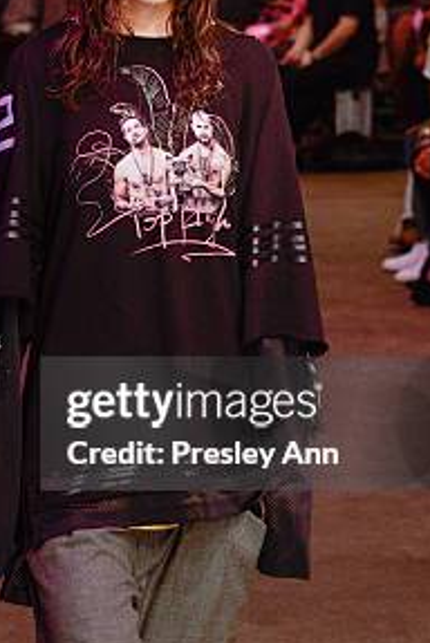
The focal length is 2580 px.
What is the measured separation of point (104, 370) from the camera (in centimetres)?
352

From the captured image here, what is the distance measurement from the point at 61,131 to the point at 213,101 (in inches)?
8.5

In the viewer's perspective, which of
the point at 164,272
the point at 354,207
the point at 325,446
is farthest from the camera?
the point at 354,207

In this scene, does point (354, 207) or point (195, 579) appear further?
point (354, 207)

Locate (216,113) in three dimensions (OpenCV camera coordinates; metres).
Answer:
(0.00, -0.29, 3.58)

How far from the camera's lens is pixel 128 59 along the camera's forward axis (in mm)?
3565

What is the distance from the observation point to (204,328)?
355 cm

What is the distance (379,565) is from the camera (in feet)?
21.4

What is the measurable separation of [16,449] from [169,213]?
39cm

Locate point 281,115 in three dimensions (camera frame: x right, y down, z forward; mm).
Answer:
(94, -293, 3658)

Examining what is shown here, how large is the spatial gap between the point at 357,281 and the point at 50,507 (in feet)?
24.8

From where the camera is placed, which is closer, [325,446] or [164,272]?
[164,272]

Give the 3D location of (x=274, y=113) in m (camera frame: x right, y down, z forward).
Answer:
(0.08, -0.29, 3.64)

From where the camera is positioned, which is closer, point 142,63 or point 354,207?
point 142,63

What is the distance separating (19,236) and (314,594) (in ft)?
9.38

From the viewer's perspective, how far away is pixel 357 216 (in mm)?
13147

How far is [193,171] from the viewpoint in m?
3.55

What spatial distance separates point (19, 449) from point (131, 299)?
260 millimetres

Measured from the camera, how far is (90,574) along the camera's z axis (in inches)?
137

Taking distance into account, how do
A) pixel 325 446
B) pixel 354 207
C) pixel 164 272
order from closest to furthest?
pixel 164 272, pixel 325 446, pixel 354 207

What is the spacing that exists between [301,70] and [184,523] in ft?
38.7

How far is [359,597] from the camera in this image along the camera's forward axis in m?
6.22

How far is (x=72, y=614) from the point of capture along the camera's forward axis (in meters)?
3.46
